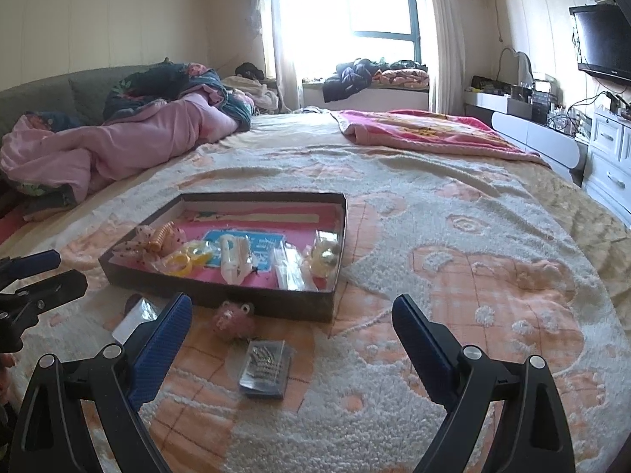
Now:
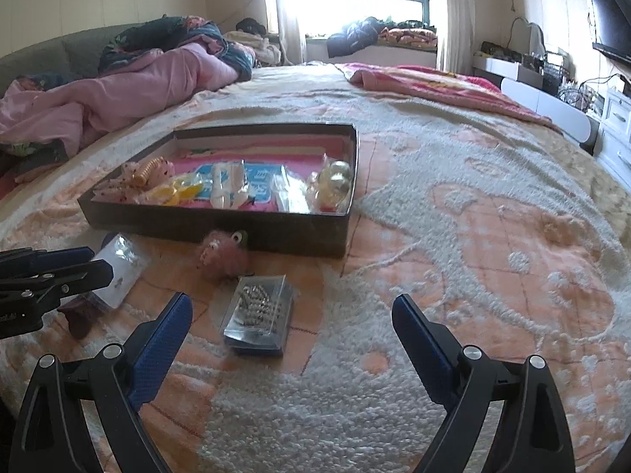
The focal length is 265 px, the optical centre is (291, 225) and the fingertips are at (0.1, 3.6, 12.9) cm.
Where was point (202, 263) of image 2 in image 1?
[218, 328]
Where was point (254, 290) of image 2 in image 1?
[261, 351]
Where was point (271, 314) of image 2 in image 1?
[275, 369]
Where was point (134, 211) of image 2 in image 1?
[153, 276]
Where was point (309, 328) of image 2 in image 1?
[303, 378]
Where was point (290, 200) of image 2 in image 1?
[288, 274]
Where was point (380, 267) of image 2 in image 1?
[361, 328]
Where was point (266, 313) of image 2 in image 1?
[270, 369]
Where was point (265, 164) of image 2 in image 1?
[266, 233]
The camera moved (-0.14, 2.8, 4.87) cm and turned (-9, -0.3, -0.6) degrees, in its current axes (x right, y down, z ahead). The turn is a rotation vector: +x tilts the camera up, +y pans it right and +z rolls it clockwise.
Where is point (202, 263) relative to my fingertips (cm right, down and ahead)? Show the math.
Match in image 1: (218, 328)
Lens distortion: too large to triangulate
Depth by eye ≈ 17.2 cm
Right of the camera ≈ -6.1 cm
Down from the camera ≈ 2.5 cm
From the fingertips = (right, down, depth) - fingertips = (-6.1, 2.5, 17.2) - (0.1, 3.6, 12.9) = (-6.2, -1.1, 4.3) cm
Is that point where the fingertips would close? no
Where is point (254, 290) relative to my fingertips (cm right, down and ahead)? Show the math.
Match in image 1: (261, 351)
Lens distortion: too large to triangulate
Depth by eye ≈ 14.4 cm
Right of the camera = (x - centre x) × depth / focal length = (254 - 291) × 14.4 / 265 = -2.0 cm
Down from the camera = (y - centre y) × depth / focal length = (290 - 225) × 14.4 / 265 = 3.5 cm
From the fingertips = (right, down, depth) - fingertips = (-2.0, 3.5, 14.4) - (0.1, 3.6, 12.9) = (-2.1, -0.1, 1.5) cm
Is that point where the fingertips would close? maybe
